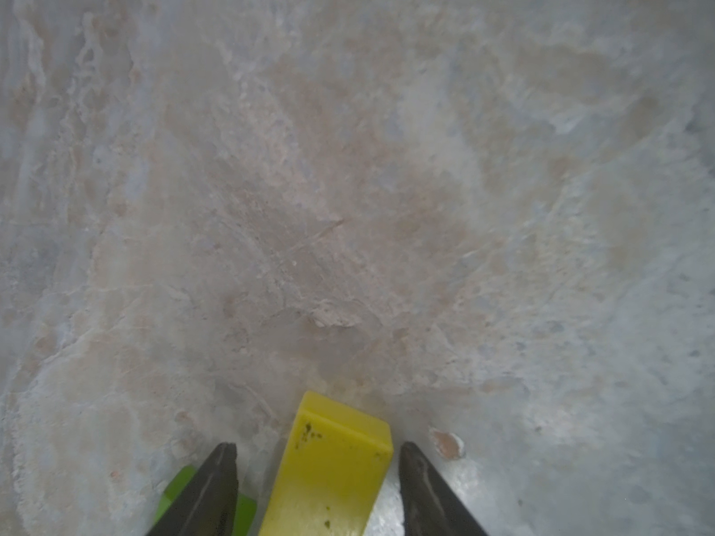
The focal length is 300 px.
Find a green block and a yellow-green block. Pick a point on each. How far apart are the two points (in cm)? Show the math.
Green block: at (245, 505), depth ~ 10.6 cm
Yellow-green block: at (338, 453), depth ~ 8.7 cm
Difference across the image ~ 4.1 cm
Depth difference = 10.6 - 8.7 = 1.9 cm
Straight-line distance = sqrt(difference across the image**2 + depth difference**2) = sqrt(4.1**2 + 1.9**2) = 4.5 cm
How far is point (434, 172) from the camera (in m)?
0.091
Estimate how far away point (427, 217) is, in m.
0.092
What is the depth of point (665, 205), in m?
0.081
